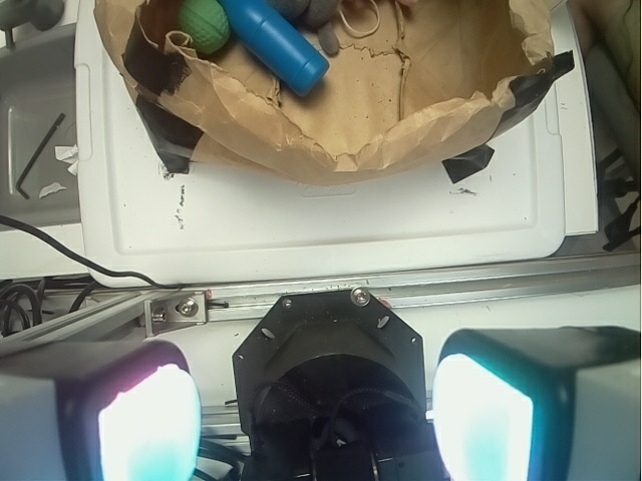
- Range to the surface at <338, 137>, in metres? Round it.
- 0.28 metres.
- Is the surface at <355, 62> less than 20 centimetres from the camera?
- No.
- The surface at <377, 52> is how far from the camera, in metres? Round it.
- 0.28 metres.
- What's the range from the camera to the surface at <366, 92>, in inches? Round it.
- 11 inches.
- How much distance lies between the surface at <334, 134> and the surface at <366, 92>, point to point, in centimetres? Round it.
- 5 centimetres.
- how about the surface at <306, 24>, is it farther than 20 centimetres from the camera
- Yes.
